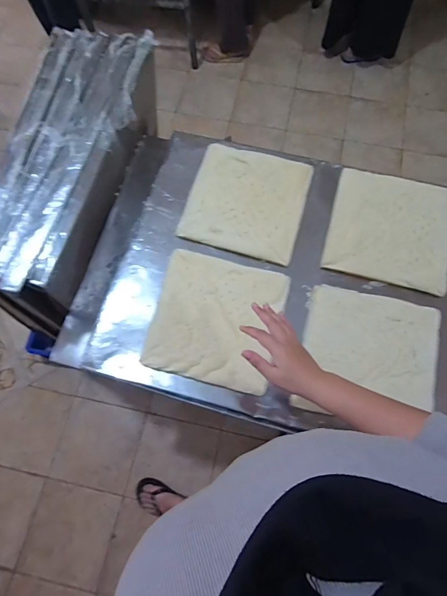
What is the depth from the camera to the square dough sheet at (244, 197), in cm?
77.9
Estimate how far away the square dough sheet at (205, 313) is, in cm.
69.3
